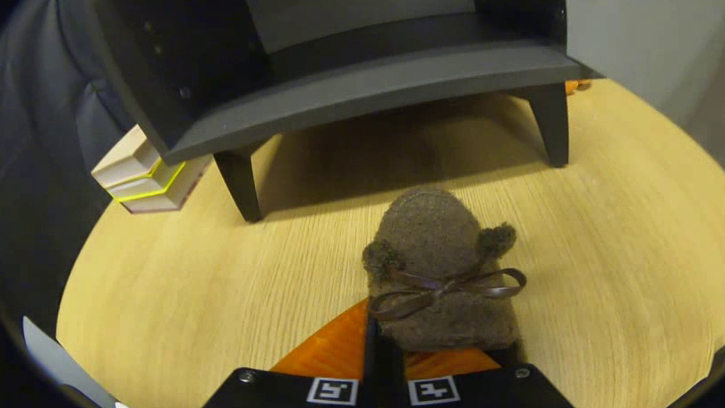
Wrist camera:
Depth estimate for point (x=154, y=295), please. Report lengths in centimeters. Leave out the unit.
25.5
Tell me the distance between the camera and the shoe cabinet located at (x=361, y=28). Report lengths in centimeters. Leave out the unit.
36.3
camera to point (x=399, y=144) distance pls
Report lengths in centimeters. Leave out the unit.
28.2
Tell which is farther away: point (x=584, y=131) or point (x=589, y=175).
point (x=584, y=131)
How far does the camera sit from point (x=322, y=360)? Report lengths in centimeters. Leave out the unit.
9.5
Please determine how far apart the shoe cabinet located at (x=361, y=28) and point (x=614, y=103) are. Report lengths in centimeters. Leave out the unit.
37.3
